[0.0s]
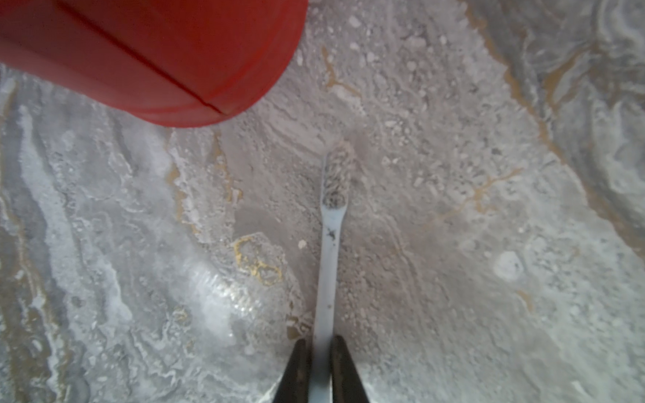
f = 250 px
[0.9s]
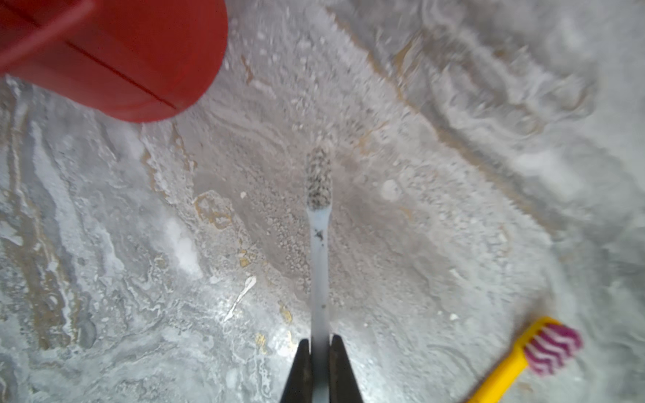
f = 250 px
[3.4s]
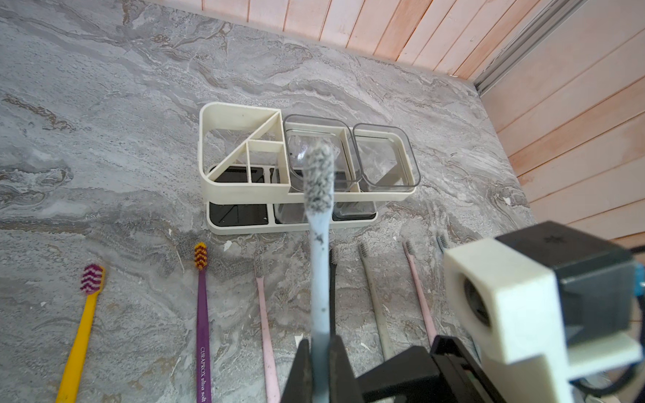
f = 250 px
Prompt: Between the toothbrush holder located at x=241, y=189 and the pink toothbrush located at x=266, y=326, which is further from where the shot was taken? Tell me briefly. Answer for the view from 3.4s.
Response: My answer is the pink toothbrush.

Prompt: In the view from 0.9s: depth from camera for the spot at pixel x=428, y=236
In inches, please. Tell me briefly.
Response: Around 5.0 inches.

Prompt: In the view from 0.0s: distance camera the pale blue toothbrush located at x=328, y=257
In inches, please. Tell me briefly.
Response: Depth: 3.6 inches.

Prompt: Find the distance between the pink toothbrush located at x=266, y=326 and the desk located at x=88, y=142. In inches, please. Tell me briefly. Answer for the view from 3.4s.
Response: About 10.8 inches, straight-line.

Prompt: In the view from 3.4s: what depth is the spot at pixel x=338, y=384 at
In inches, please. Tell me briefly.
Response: The camera is 2.7 inches from the spot at pixel x=338, y=384.

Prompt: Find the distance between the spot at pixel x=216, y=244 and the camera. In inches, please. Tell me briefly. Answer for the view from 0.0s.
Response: I'd estimate 3.7 inches.

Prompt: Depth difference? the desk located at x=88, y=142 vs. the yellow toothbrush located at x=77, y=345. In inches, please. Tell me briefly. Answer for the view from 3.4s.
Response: By about 2.7 inches.

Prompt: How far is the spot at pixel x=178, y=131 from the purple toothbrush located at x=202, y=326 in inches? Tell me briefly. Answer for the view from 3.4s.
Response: It's about 8.8 inches.

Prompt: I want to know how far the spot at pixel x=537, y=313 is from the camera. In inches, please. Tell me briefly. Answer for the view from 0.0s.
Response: I'd estimate 3.6 inches.

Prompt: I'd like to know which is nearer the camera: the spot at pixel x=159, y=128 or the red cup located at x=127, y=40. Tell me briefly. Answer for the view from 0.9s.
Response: Going with the red cup located at x=127, y=40.

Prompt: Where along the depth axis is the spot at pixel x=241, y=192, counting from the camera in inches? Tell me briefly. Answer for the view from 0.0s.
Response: That's 3.6 inches.

